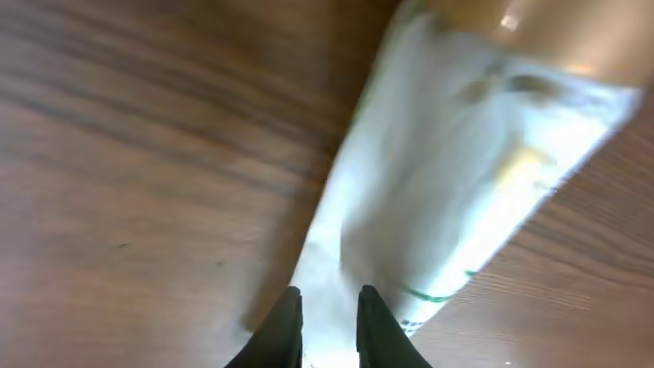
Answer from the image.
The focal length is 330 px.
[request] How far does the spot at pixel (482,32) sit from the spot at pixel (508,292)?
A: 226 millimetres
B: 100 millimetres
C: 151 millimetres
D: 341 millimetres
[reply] C: 151 millimetres
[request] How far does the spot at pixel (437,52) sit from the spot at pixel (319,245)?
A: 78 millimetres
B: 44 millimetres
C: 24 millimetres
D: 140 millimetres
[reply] A: 78 millimetres
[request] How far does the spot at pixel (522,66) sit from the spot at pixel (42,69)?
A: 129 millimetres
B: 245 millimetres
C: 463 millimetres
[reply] A: 129 millimetres
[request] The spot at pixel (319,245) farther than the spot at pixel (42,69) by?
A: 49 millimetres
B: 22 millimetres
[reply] A: 49 millimetres
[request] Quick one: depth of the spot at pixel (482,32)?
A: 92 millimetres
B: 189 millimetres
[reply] A: 92 millimetres
